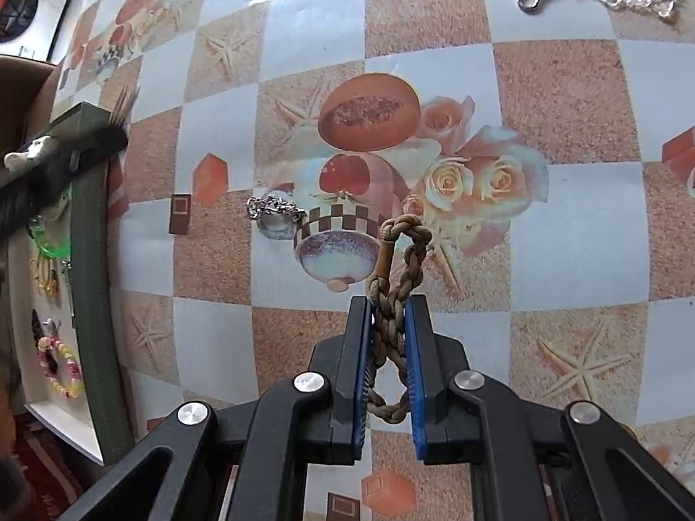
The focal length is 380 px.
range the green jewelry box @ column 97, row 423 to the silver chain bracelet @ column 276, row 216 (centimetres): 22.3
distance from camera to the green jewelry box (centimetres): 19.1
